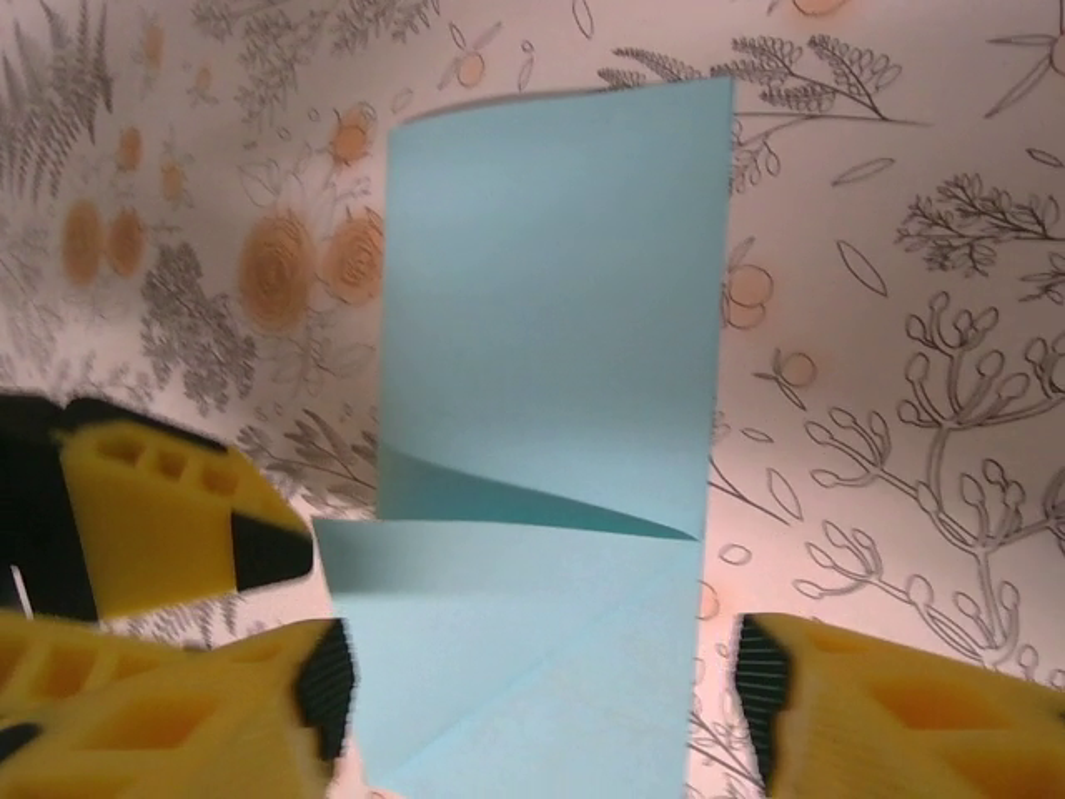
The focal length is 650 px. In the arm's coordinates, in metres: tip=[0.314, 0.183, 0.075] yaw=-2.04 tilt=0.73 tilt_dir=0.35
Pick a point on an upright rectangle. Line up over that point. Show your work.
Upright rectangle: pixel (549, 300)
Going straight down, the gripper lands at: (694, 563)
Offset right in the picture: about -0.034 m
Offset up in the picture: about 0.063 m
Picture right, in the arm's axes = (cos(yaw), sin(yaw)) = (cos(-2.04), sin(-2.04)) = (-0.452, -0.892)
Picture up, in the arm's axes = (-sin(yaw), cos(yaw)) = (0.892, -0.452)
Move = offset right * picture right + offset up * picture up = -0.034 * (-0.452, -0.892) + 0.063 * (0.892, -0.452) = (0.072, 0.002) m
New position = tip + move = (0.314, 0.183) + (0.072, 0.002) = (0.386, 0.185) m
Distance to move = sqrt(0.072^2 + 0.002^2) = 0.072 m
Lined up before moving (within 0.02 m)? 0.072 >= 0.02, so no
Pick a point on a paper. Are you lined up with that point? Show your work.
Paper: pixel (516, 625)
Going straight down, the gripper lands at: (694, 563)
Offset right in the picture: about -0.049 m
Offset up in the picture: about -0.021 m
Picture right, in the arm's axes = (cos(yaw), sin(yaw)) = (cos(-2.04), sin(-2.04)) = (-0.452, -0.892)
Picture up, in the arm's axes = (-sin(yaw), cos(yaw)) = (0.892, -0.452)
Move = offset right * picture right + offset up * picture up = -0.049 * (-0.452, -0.892) + (-0.021) * (0.892, -0.452) = (0.003, 0.053) m
New position = tip + move = (0.314, 0.183) + (0.003, 0.053) = (0.317, 0.236) m
Distance to move = sqrt(0.003^2 + 0.053^2) = 0.053 m
Lined up (within 0.02 m)? 0.053 >= 0.02, so no
